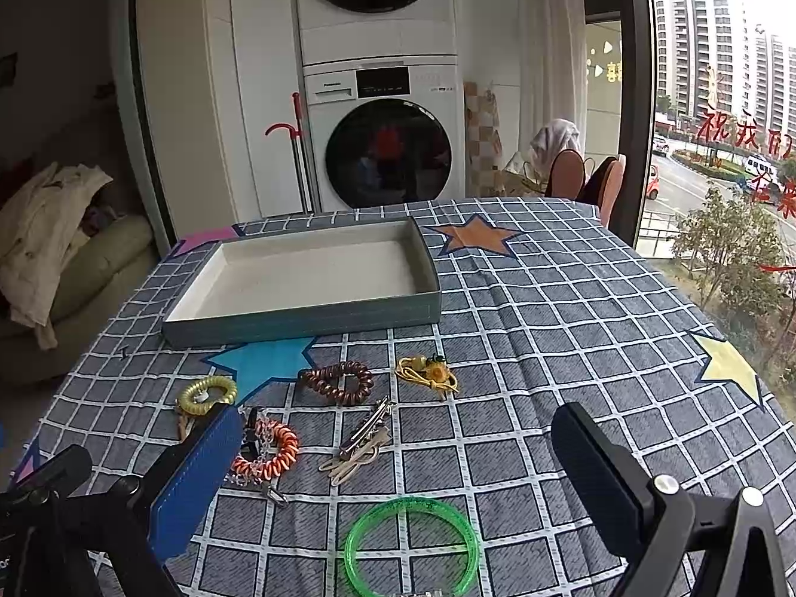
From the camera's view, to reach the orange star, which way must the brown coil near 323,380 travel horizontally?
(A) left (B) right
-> (B) right
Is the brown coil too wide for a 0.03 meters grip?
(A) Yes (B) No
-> (A) Yes
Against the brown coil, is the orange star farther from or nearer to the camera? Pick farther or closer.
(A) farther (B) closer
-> (A) farther
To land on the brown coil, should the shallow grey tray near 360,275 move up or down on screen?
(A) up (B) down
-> (B) down
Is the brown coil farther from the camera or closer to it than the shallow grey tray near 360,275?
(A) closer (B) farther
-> (A) closer
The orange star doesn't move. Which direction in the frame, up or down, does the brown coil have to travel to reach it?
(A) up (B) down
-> (A) up
